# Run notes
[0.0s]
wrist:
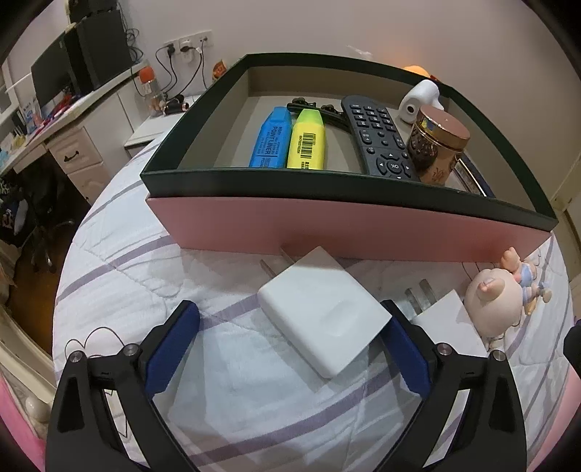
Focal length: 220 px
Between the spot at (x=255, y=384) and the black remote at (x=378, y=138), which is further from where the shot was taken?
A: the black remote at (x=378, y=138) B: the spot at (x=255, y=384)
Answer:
A: the black remote at (x=378, y=138)
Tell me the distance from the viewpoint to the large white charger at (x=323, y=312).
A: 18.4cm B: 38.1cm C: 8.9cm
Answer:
C: 8.9cm
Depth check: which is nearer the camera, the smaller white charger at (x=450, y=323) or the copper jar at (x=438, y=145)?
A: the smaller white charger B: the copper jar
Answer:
A: the smaller white charger
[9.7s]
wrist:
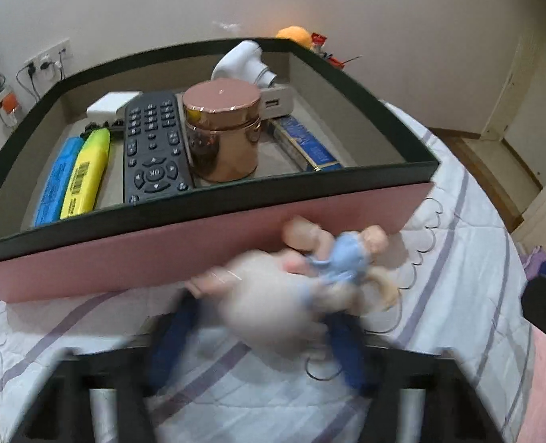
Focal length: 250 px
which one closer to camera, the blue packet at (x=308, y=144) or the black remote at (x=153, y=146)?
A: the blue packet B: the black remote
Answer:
B: the black remote
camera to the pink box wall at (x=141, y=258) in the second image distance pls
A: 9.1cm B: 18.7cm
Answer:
A: 9.1cm
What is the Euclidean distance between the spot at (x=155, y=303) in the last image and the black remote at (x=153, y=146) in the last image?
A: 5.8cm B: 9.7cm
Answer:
B: 9.7cm
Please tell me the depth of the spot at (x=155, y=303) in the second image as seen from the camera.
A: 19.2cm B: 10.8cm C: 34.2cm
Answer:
B: 10.8cm
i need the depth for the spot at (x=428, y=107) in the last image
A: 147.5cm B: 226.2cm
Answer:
A: 147.5cm
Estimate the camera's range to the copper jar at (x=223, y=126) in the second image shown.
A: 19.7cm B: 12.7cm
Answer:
B: 12.7cm
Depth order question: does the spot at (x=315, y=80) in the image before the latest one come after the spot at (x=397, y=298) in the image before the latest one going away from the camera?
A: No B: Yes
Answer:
B: Yes
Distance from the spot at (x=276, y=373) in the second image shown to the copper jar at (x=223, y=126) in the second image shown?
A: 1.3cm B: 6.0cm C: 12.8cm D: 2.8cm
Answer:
C: 12.8cm
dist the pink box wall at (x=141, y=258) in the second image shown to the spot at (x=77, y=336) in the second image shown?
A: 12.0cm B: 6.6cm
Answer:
B: 6.6cm
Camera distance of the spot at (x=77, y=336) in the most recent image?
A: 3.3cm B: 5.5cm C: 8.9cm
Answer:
C: 8.9cm
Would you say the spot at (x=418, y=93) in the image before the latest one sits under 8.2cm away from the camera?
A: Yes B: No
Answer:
B: No
